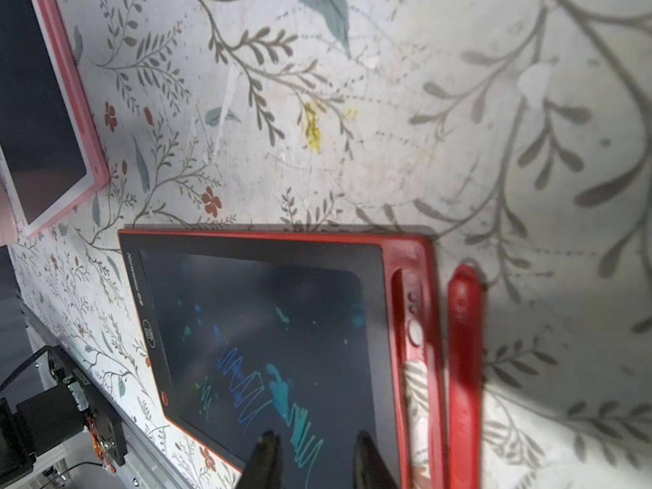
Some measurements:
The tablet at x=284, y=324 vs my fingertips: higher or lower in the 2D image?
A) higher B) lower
A
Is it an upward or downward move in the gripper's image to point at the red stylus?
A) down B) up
B
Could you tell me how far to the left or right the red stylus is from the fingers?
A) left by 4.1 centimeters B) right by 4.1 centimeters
B
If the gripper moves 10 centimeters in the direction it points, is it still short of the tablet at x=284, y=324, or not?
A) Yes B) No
B
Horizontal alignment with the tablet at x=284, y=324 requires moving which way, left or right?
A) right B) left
B
